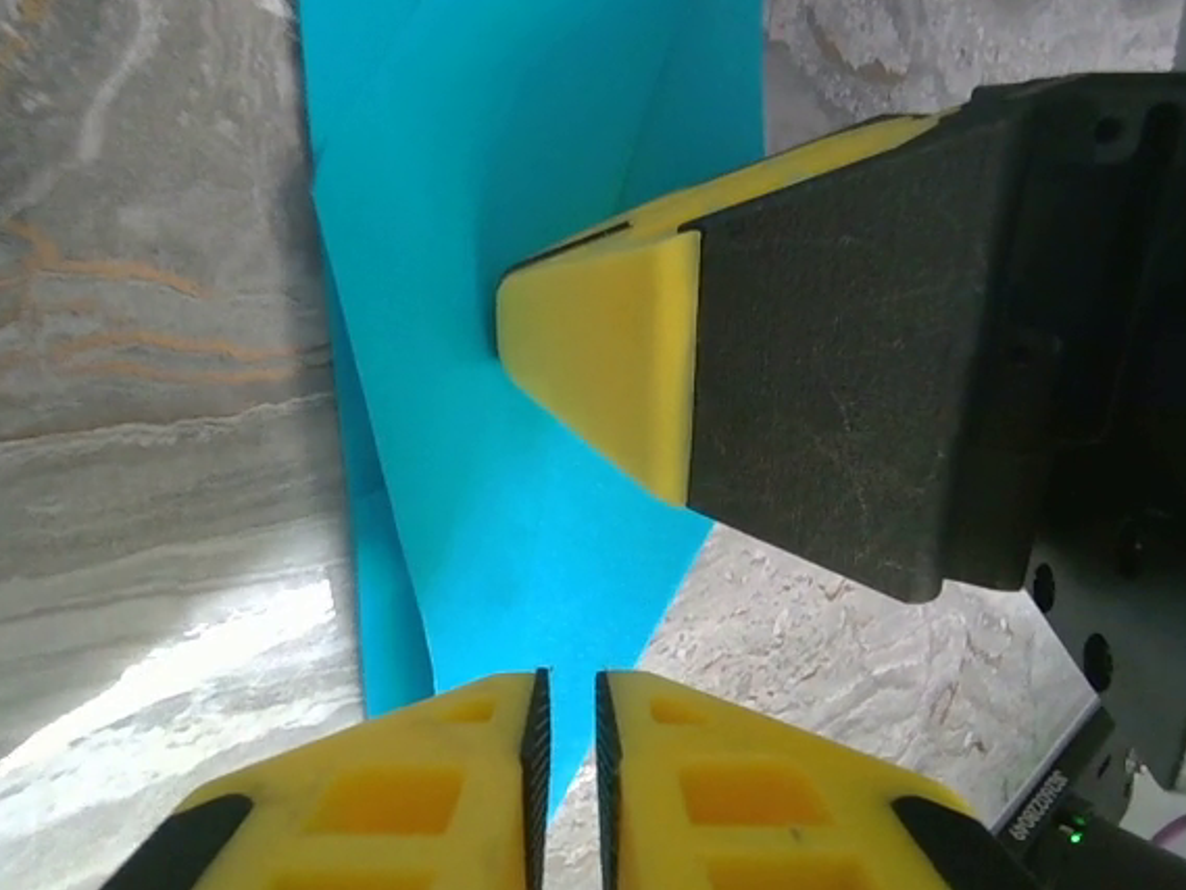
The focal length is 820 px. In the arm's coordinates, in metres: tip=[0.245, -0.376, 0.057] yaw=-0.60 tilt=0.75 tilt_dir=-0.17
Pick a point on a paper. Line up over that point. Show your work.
Paper: pixel (524, 71)
Where the gripper would land: (395, 605)
Offset right in the image ~ 0.023 m
Offset up in the image ~ 0.080 m
Image right, in the arm's axes = (cos(yaw), sin(yaw)) = (cos(-0.60), sin(-0.60)) = (0.825, -0.565)
Image up, in the arm's axes = (-sin(yaw), cos(yaw)) = (0.565, 0.825)
Move = offset right * image right + offset up * image up = 0.023 * (0.825, -0.565) + 0.080 * (0.565, 0.825) = (0.064, 0.053) m
New position = tip + move = (0.245, -0.376) + (0.064, 0.053) = (0.309, -0.323) m
Length of the move = sqrt(0.064**2 + 0.053**2) = 0.083 m
Lined up before moving (within 0.02 m)? 0.083 >= 0.02, so no
